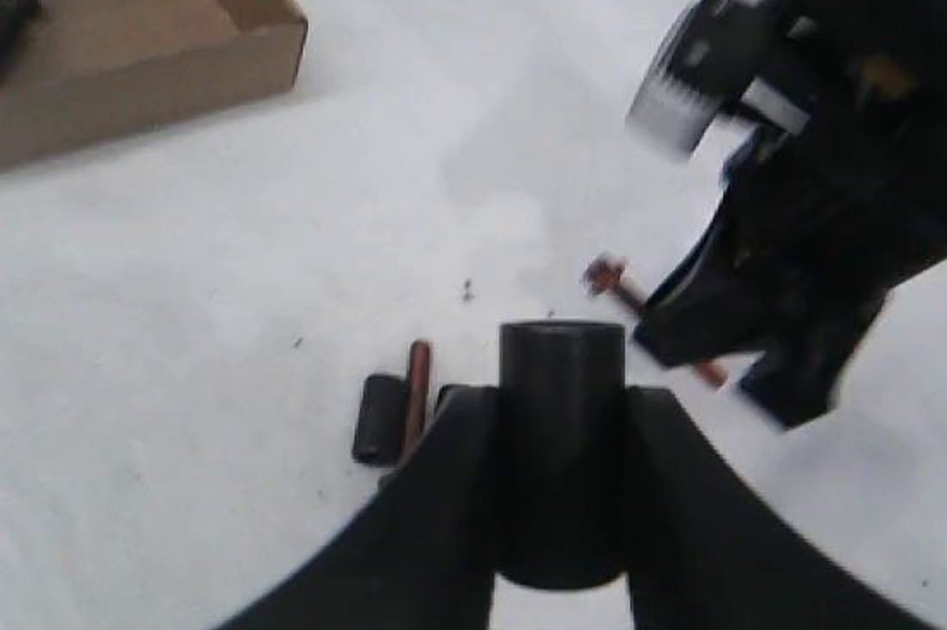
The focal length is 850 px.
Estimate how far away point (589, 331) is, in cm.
10.4
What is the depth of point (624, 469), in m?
0.11
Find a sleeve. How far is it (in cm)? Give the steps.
Location: (563, 498)
Edges: (558, 591), (561, 321)
Size in the image = sqrt((561 - 558)**2 + (591 - 321)**2) = 270 px
Actual size ~ 3.2 cm
Depth = focal length * actual size / size in the image = 850 * 3.2 / 270 = 10.1 cm
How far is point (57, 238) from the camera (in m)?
0.34
